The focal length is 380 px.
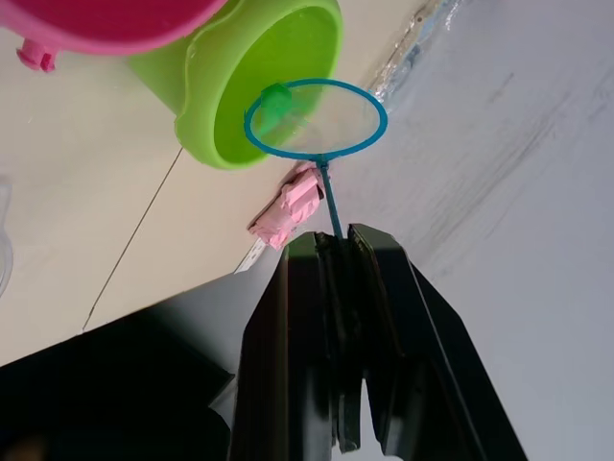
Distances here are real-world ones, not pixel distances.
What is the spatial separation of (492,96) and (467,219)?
198 mm

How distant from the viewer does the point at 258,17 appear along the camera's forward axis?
0.151 m

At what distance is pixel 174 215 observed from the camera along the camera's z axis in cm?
37.8

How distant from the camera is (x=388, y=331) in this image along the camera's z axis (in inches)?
2.42

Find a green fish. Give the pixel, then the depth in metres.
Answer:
(275,99), 0.204 metres

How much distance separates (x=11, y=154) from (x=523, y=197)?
0.640 m

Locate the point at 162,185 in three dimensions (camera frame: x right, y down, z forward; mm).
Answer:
(-127, -36, 328)

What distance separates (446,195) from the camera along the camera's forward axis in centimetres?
63.1

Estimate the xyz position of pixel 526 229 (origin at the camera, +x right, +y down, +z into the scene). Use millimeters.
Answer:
(351, 3, 598)

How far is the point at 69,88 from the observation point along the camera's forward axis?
193 mm

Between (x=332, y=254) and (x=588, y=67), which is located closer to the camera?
(x=332, y=254)

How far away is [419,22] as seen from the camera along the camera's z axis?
0.540 meters

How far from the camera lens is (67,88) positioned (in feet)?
0.632

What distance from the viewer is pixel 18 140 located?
19.4 cm

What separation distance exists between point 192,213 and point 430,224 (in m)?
0.412

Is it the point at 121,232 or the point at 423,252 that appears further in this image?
the point at 423,252

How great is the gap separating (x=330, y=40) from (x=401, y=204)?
0.465m

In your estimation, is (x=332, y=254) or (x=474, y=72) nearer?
(x=332, y=254)
